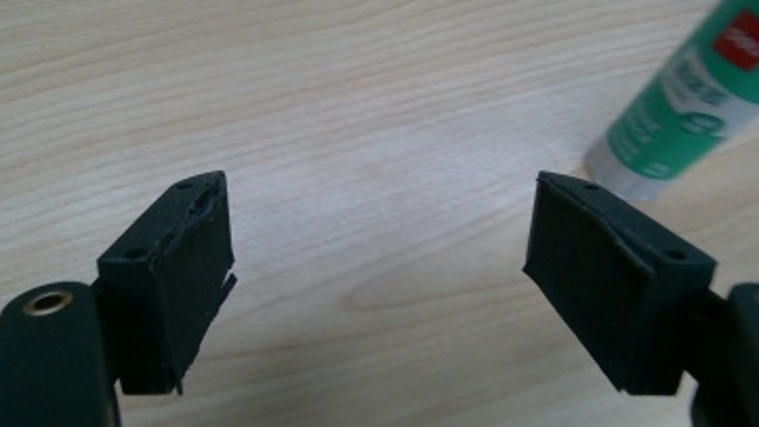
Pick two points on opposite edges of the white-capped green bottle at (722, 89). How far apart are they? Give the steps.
Actual span ≈ 2.3 cm
Edges: (679, 51), (753, 116)
Span in the image = √((753 - 679)² + (116 - 51)²) = 98 px
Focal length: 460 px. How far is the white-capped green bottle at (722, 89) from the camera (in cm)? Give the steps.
Depth = focal length × actual span / span in the image = 460 × 2.3 / 98 = 10.8 cm
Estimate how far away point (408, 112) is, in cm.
16.7
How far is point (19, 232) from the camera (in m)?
0.141
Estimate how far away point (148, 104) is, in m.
0.166
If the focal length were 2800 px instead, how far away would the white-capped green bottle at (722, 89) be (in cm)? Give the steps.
Depth = focal length × actual span / span in the image = 2800 × 2.3 / 98 = 65.7 cm
